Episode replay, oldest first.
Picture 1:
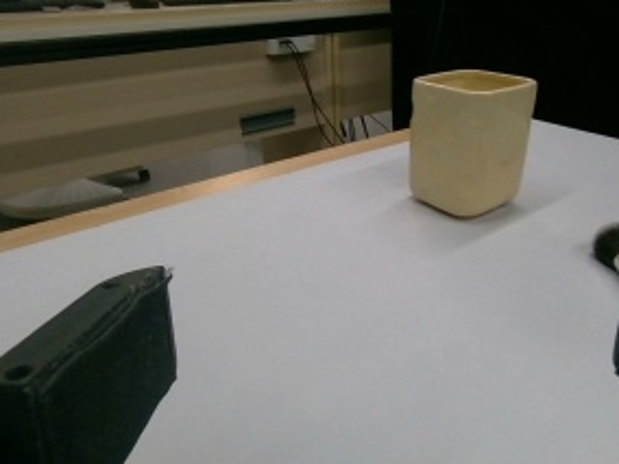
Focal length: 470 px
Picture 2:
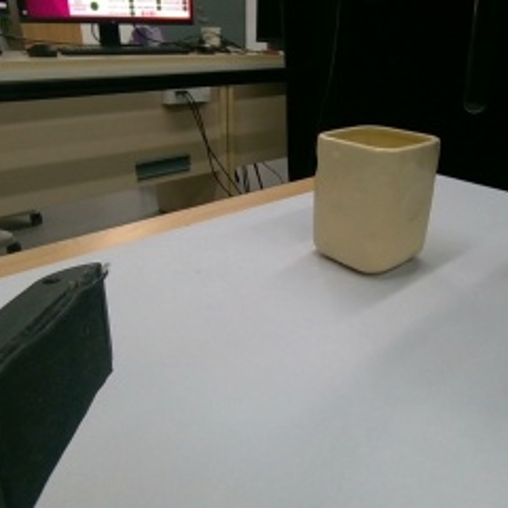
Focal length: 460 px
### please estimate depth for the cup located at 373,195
Around 35.8 cm.

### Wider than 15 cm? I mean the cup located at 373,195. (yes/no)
No.

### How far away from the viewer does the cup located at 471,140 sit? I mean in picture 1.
I'd say 37.4 cm.

